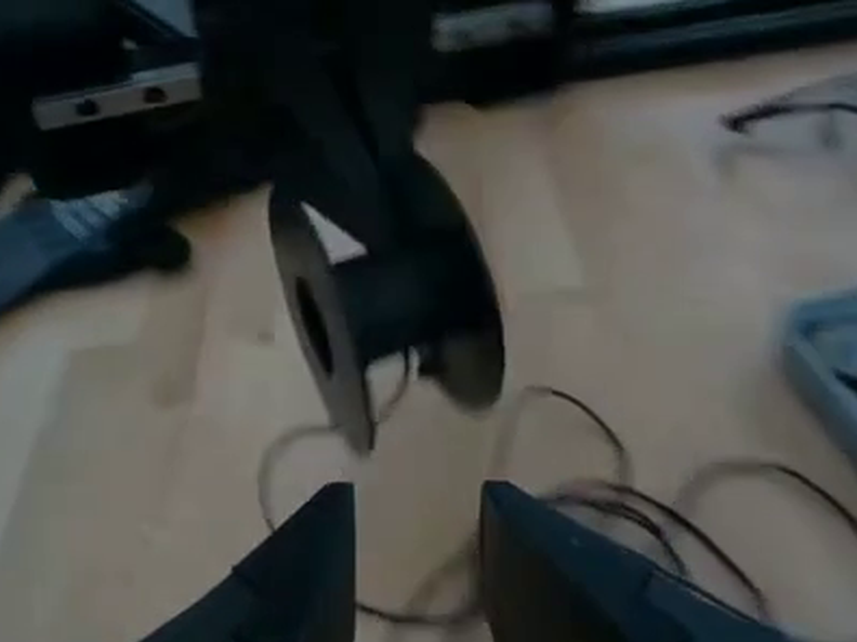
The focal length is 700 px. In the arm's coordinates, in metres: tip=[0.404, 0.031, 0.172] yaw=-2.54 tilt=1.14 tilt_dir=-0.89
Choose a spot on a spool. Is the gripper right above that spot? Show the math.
Spool: pixel (403, 299)
Where the gripper would land: below the picture
Error right in the picture ≈ 0.001 m
Error up in the picture ≈ 0.066 m
Picture right, in the arm's axes = (cos(yaw), sin(yaw)) = (cos(-2.54), sin(-2.54)) = (-0.824, -0.566)
Picture up, in the arm's axes = (-sin(yaw), cos(yaw)) = (0.566, -0.824)
Move = error right * picture right + error up * picture up = 0.001 * (-0.824, -0.566) + 0.066 * (0.566, -0.824) = (0.037, -0.055) m
Goal = tip + move = (0.404, 0.031) + (0.037, -0.055) = (0.441, -0.024) m
Distance to move = sqrt(0.037^2 + (-0.055)^2) = 0.066 m
Lined up (within 0.02 m)? 0.066 >= 0.02, so no
